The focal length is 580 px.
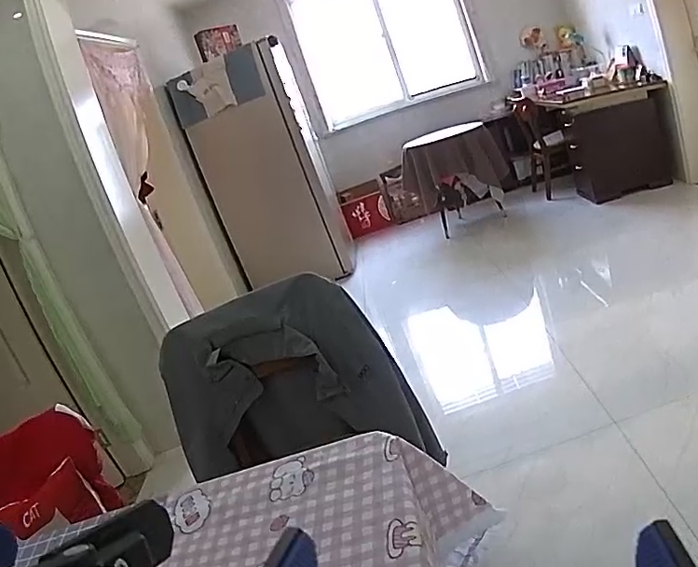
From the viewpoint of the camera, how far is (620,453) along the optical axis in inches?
56.99

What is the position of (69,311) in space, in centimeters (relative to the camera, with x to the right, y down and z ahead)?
(-126.5, 6.8, 236.9)

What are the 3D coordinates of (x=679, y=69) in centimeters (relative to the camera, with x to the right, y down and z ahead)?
(207.2, -153.5, 318.6)

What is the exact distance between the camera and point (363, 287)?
3.676 m

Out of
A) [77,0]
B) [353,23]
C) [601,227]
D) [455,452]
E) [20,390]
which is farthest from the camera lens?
[353,23]

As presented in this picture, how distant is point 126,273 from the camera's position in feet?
7.764

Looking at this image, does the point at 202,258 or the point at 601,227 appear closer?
the point at 601,227

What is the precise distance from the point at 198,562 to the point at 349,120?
463.0 centimetres

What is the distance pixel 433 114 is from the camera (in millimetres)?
4869

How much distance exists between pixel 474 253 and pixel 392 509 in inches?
119.62

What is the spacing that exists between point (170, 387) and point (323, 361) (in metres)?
0.379

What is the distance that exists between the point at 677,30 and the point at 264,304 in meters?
3.401

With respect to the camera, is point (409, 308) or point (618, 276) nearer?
point (618, 276)

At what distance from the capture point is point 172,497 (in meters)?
0.769

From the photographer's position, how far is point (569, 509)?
133.3 cm

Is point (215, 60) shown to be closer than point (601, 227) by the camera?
No

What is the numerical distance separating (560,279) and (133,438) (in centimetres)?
220.6

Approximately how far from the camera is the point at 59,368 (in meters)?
2.384

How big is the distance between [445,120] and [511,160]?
2.656ft

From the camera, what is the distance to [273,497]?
0.676 m

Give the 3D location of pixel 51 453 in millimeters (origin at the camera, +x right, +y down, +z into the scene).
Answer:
(-715, 352, 1178)

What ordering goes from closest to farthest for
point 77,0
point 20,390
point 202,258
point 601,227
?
point 20,390 < point 77,0 < point 601,227 < point 202,258

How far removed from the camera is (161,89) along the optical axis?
3.591 m
